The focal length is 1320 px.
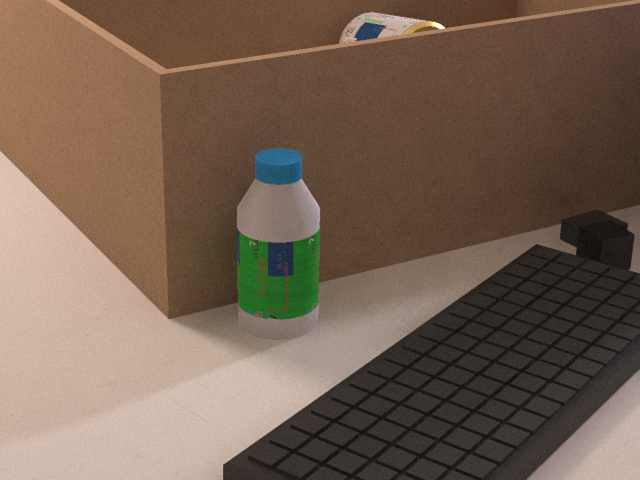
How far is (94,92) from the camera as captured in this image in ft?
3.020

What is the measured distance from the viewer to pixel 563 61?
97.5 centimetres

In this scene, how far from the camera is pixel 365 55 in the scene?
0.883 metres

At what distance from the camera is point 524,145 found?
986 millimetres

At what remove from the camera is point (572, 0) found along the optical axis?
1.358 metres

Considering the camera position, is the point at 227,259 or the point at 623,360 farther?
the point at 227,259

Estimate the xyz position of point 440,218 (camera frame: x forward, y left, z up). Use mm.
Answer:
(970, -89, 16)

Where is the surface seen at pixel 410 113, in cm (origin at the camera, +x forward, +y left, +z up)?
(92.0, -6.3, 8.8)

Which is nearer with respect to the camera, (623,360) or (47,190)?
(623,360)

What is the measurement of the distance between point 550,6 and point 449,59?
50.9 centimetres

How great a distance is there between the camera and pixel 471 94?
0.942 m

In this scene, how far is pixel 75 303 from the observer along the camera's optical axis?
900mm

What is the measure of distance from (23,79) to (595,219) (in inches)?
18.36

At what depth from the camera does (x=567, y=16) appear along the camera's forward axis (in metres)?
0.961

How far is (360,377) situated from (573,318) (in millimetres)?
161

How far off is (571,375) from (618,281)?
140mm

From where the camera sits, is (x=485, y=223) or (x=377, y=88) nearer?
(x=377, y=88)
